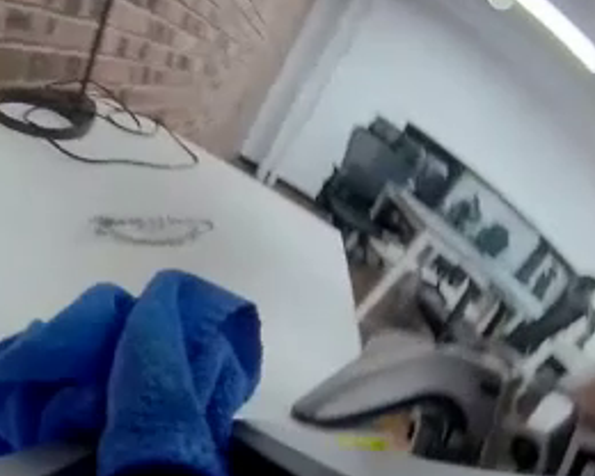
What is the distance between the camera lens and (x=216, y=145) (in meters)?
2.300

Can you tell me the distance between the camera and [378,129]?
2921 millimetres

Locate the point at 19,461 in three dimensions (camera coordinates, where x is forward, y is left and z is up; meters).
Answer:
(0.056, 0.064, -0.057)

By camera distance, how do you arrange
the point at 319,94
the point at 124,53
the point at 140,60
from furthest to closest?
the point at 319,94 > the point at 140,60 > the point at 124,53

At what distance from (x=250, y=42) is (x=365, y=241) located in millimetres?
2133

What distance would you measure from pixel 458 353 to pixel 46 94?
59.2 cm

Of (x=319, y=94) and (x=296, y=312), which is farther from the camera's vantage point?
(x=319, y=94)

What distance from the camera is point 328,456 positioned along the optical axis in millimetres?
79

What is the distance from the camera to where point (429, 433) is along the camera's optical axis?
7.99 inches

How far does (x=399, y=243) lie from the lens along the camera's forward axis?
10.565 ft

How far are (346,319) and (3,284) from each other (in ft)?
1.204

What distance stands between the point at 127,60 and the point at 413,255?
6.166 feet

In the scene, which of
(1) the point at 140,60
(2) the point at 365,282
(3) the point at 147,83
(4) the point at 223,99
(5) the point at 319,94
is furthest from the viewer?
(5) the point at 319,94

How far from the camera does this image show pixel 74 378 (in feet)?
0.272

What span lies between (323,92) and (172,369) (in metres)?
3.718

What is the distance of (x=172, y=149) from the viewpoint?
1.831 ft

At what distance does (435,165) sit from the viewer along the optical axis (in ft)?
12.549

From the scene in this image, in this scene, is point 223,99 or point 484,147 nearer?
point 223,99

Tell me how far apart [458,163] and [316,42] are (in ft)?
6.354

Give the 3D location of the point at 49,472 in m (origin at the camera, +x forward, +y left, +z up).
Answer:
(0.056, 0.054, -0.057)

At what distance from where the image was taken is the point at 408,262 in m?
2.159

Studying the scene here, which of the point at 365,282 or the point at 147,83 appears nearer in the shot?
the point at 147,83

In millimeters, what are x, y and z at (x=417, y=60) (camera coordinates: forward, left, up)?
(3358, -1261, 1726)
